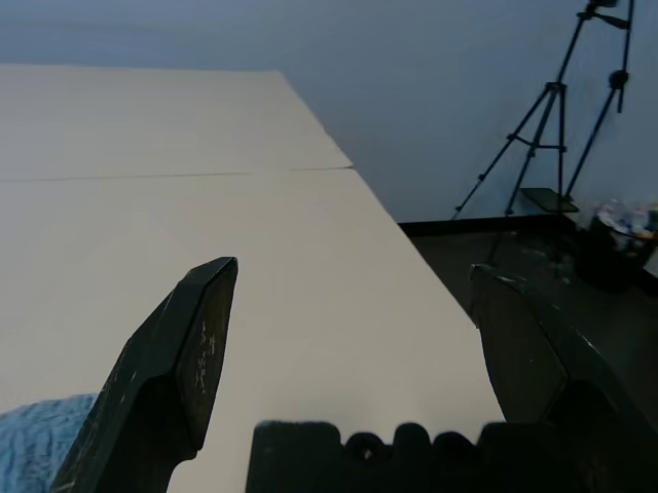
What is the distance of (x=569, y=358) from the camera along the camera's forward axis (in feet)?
0.254

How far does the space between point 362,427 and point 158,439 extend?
0.542ft

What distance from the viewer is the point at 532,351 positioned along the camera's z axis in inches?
3.42

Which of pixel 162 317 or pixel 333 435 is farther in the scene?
pixel 162 317

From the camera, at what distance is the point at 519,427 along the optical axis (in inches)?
2.52

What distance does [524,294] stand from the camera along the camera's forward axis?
3.73 inches

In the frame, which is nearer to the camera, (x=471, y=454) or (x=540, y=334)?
(x=471, y=454)

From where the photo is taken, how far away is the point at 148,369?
0.078 meters

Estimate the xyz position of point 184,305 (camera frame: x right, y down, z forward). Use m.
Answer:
(-0.032, 0.014, 0.094)

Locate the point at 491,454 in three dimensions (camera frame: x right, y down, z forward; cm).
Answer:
(2.5, 3.2, 6.1)

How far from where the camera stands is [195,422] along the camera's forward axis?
8.9 cm

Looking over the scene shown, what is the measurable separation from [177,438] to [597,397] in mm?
82

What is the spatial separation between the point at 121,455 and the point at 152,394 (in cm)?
1.2

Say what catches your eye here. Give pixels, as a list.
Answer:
- tripod [555, 122]
- rag [40, 441]

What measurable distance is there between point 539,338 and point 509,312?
14 mm

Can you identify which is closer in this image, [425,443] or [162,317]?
[425,443]

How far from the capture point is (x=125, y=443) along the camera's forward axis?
68 millimetres

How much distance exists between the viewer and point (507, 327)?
9.9cm
